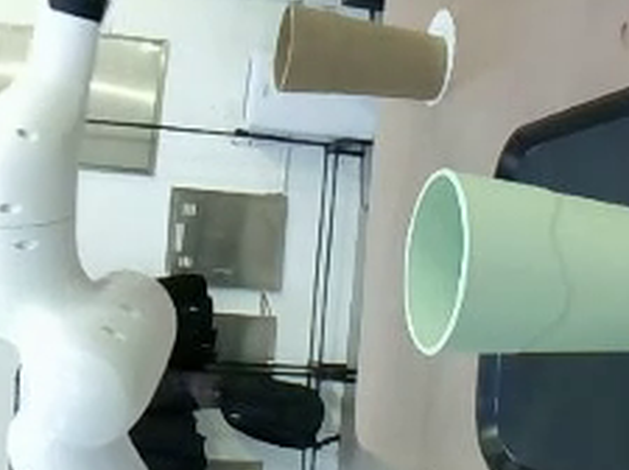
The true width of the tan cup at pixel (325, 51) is 0.070m.
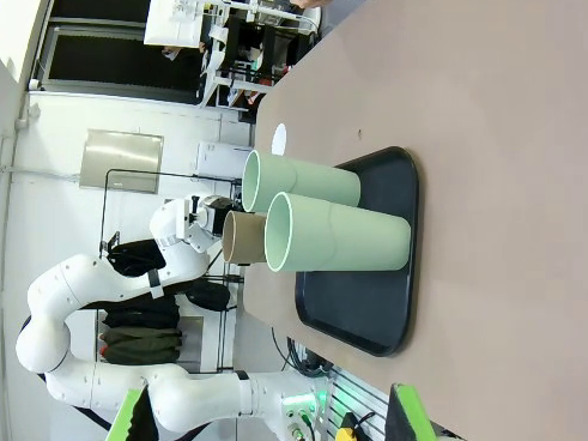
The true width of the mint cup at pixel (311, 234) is 0.072m.
